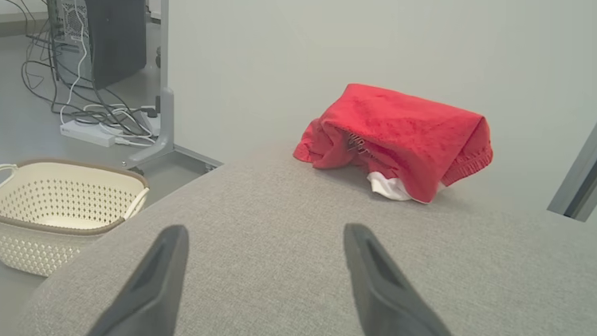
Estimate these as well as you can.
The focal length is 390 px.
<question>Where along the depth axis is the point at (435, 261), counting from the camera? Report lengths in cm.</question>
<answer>36.0 centimetres</answer>
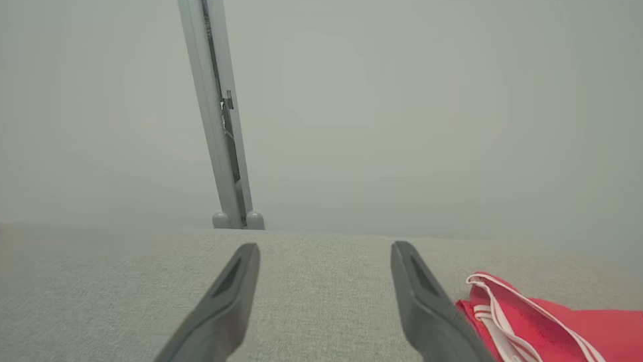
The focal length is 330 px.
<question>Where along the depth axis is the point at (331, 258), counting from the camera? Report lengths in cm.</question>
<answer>36.8 centimetres</answer>
